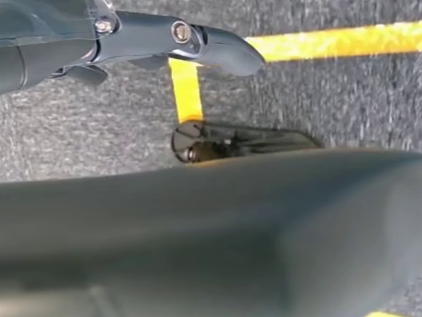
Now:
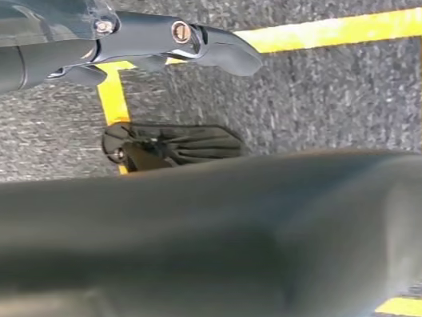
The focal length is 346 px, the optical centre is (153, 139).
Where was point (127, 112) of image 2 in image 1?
[201, 110]
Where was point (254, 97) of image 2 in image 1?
[344, 103]
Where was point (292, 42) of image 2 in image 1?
[399, 43]
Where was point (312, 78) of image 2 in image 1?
[417, 86]
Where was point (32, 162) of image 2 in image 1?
[98, 153]
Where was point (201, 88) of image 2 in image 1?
[285, 90]
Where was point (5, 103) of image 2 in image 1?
[78, 94]
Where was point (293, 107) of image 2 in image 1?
[389, 117]
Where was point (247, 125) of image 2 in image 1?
[332, 133]
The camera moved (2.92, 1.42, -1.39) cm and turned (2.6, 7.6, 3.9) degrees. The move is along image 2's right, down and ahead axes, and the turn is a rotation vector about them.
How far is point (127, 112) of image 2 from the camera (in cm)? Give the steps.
In image 1: (201, 110)
Lens distortion: small
Without the rotation = (201, 110) rotated by (-2.6, -7.6, -3.9) degrees = (153, 124)
Shift in x = 153 - 127 = 26 px
Pixels from centre = 153 - 153 = 0 px
Depth = (focal length * move right - pixels from centre * move ahead) / shift = (346 * 2.92 - 0 * (-1.39)) / 26 = (1010.32 - 0) / 26 = 1010.32 / 26 = 38.9 cm
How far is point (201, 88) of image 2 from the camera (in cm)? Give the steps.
In image 1: (285, 90)
Lens distortion: small
Without the rotation = (285, 90) rotated by (-2.6, -7.6, -3.9) degrees = (231, 101)
Shift in x = 231 - 201 = 30 px
Pixels from centre = 231 - 153 = 78 px
Depth = (focal length * move right - pixels from centre * move ahead) / shift = (346 * 2.92 - 78 * (-1.39)) / 30 = (1010.32 - (-108.42)) / 30 = 1118.74 / 30 = 37.3 cm
